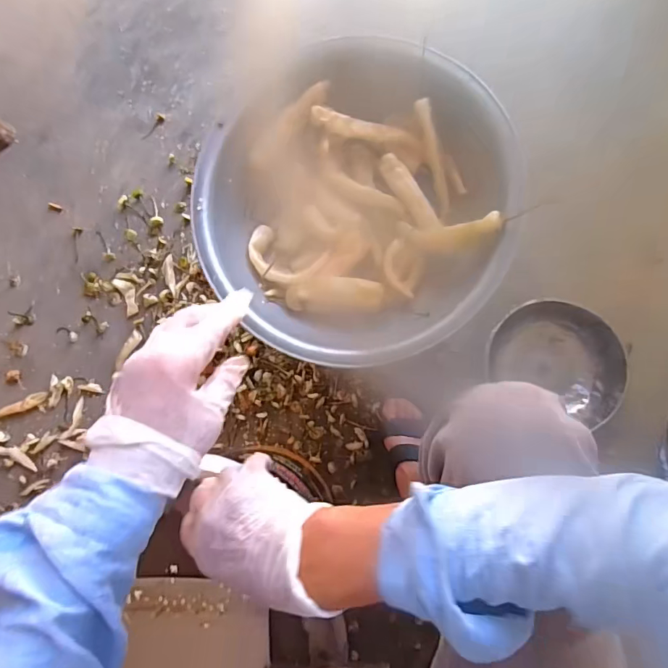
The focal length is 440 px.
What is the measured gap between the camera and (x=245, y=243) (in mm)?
552

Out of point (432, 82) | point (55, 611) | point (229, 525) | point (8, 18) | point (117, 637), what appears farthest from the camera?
point (8, 18)

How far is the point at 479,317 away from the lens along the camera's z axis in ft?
2.922

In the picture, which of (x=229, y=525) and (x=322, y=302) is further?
(x=322, y=302)

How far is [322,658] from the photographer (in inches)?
15.85

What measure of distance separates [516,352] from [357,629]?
0.508 m

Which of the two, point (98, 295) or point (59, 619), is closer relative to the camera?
point (59, 619)

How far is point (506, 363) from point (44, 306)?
0.925m

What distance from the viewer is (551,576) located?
0.744 feet

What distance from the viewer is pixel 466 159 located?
506 millimetres

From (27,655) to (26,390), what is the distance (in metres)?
0.846

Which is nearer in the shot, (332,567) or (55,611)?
(55,611)

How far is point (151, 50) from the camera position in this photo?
0.972 metres

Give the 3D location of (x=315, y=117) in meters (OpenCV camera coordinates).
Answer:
(-0.021, -0.245, 0.503)

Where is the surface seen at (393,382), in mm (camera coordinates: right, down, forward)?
(108, 88, 802)

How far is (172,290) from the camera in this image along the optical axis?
2.900 feet

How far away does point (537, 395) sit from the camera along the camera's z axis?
1.052ft

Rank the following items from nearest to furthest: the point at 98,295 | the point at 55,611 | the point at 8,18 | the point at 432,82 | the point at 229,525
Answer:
the point at 55,611, the point at 229,525, the point at 432,82, the point at 98,295, the point at 8,18

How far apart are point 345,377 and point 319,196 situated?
37.4cm

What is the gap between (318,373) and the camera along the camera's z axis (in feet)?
2.696

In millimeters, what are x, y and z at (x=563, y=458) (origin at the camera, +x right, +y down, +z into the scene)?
(151, 82, 294)

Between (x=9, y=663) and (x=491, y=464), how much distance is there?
292 mm

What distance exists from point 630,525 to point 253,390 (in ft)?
2.209
